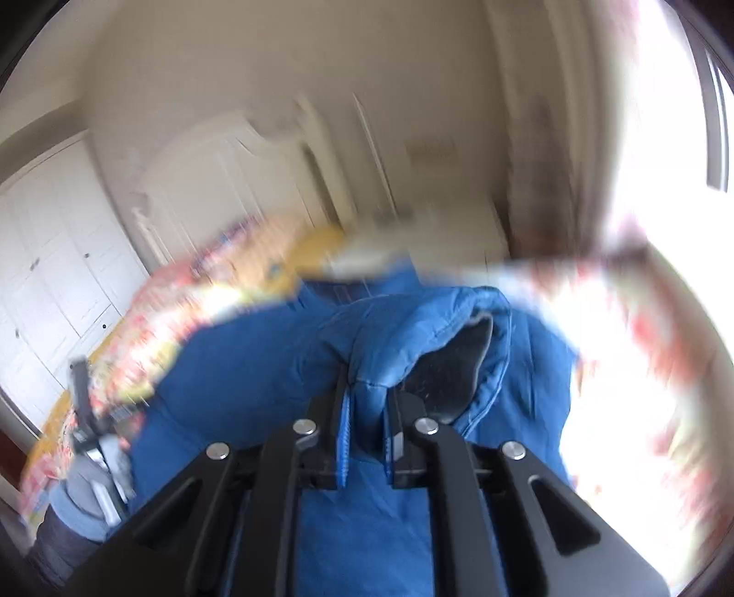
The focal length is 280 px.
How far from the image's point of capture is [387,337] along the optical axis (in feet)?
0.378

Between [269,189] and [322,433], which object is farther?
[269,189]

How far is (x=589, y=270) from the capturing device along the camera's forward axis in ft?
1.036

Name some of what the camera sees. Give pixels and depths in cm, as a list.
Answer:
- blue jacket (376, 363): 10.9 cm

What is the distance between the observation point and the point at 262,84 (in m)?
0.849

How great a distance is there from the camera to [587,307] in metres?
0.274

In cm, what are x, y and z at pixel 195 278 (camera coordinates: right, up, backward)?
(-74.5, 10.8, -107.2)

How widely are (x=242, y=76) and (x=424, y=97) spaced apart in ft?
2.516

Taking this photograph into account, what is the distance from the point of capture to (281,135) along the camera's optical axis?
96.4 centimetres

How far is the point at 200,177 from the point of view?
3.839 feet

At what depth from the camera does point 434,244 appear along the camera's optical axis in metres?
0.787

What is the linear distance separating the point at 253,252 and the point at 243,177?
0.429m

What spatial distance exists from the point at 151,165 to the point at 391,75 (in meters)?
1.490

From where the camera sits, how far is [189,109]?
3.127 feet

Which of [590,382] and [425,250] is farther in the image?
[425,250]

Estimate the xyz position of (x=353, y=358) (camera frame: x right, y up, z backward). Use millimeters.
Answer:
(-5, -23, -116)

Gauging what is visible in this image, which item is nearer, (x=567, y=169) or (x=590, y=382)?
(x=590, y=382)

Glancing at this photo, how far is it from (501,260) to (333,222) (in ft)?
2.412
